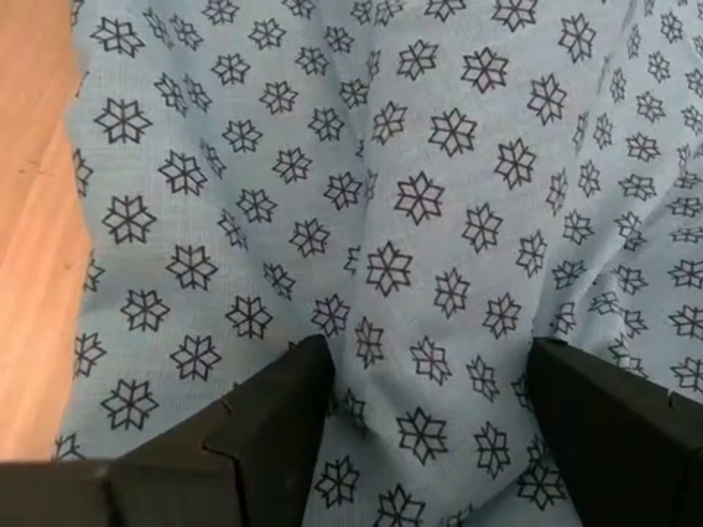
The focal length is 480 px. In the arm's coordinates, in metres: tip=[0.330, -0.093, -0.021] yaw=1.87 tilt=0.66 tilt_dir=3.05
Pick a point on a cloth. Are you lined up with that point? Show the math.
Cloth: pixel (463, 220)
Where the gripper would land if lowered vertically: (422, 351)
Gap right in the picture ≈ 0.003 m
Gap up in the picture ≈ 0.026 m
Picture right, in the arm's axes = (cos(yaw), sin(yaw)) = (cos(1.87), sin(1.87)) = (-0.295, 0.956)
Picture up, in the arm's axes = (-sin(yaw), cos(yaw)) = (-0.956, -0.295)
Move = gap right × picture right + gap up × picture up = 0.003 × (-0.295, 0.956) + 0.026 × (-0.956, -0.295) = (-0.026, -0.005) m
Target = tip + move = (0.330, -0.093) + (-0.026, -0.005) = (0.304, -0.098) m
Distance to move = √((-0.026)² + (-0.005)²) = 0.026 m
Lined up (within 0.02 m)? 0.026 ≥ 0.02, so no
